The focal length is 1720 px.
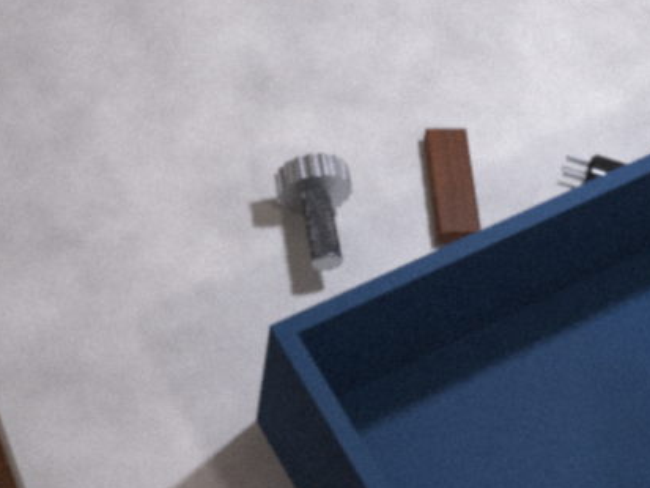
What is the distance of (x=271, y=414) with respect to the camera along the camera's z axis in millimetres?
1001

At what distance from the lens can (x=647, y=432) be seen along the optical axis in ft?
3.46

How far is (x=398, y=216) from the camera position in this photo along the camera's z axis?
1.12m

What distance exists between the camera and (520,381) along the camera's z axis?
106.3cm

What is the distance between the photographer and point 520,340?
1078 millimetres

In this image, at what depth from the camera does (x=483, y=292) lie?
1029mm

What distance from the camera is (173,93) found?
1152mm
